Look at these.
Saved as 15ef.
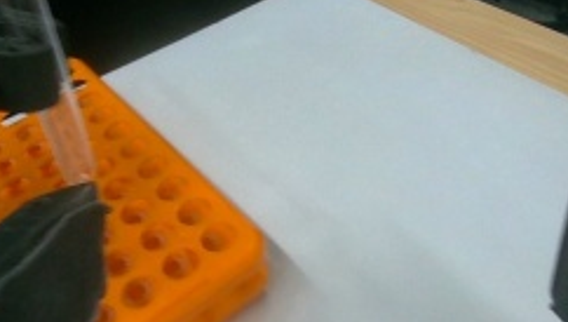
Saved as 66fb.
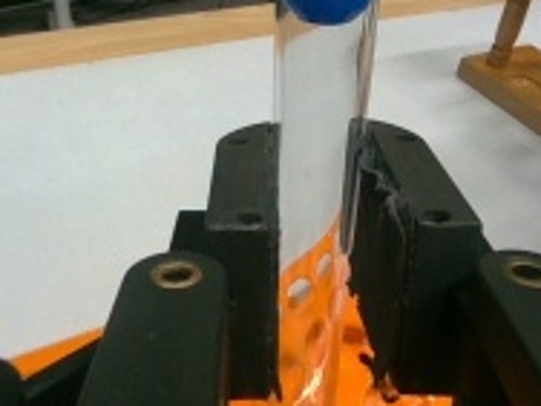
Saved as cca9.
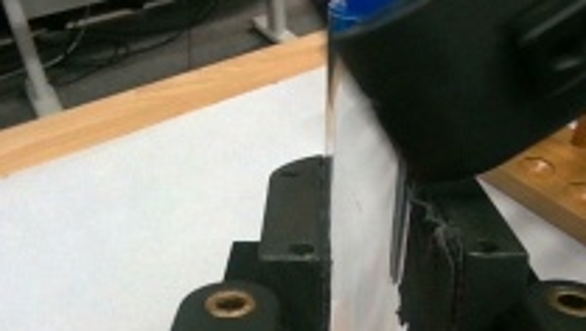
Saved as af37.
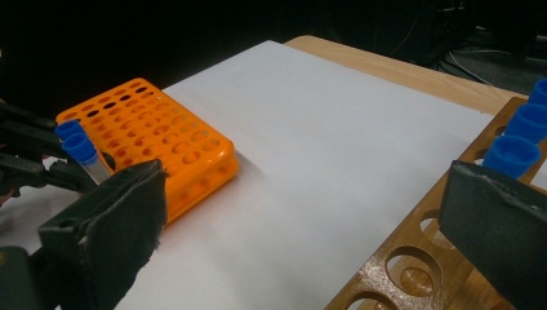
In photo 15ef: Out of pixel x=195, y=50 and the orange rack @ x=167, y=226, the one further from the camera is pixel x=195, y=50.
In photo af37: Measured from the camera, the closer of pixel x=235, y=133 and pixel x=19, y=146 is pixel x=19, y=146.
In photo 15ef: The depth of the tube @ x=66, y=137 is 7 in.
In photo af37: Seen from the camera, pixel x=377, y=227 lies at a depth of 9 in.
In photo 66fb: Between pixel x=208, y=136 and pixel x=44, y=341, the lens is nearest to pixel x=44, y=341.
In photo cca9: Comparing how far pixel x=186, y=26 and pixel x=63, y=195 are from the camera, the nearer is pixel x=63, y=195.
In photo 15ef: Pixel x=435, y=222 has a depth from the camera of 12 in.
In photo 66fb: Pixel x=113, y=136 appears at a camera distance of 14 in.
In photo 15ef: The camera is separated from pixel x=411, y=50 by 17 in.
